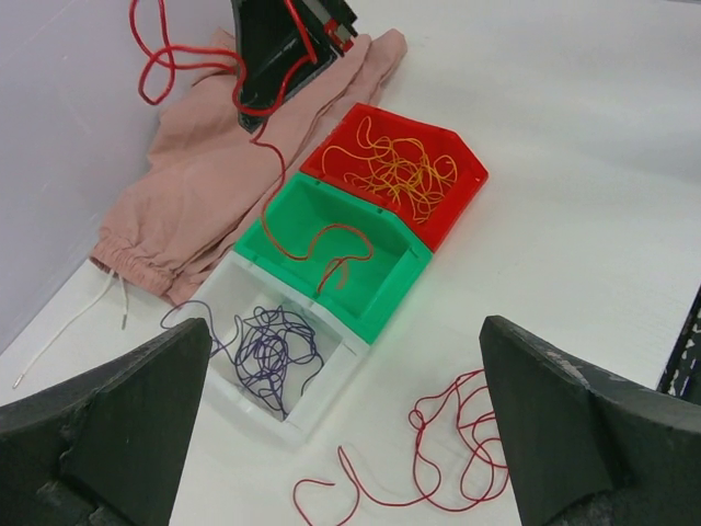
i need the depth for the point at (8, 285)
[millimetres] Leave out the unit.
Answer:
637
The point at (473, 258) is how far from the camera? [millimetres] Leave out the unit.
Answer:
527
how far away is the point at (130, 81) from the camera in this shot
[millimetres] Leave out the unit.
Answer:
673
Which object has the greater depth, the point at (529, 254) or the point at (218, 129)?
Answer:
point at (218, 129)
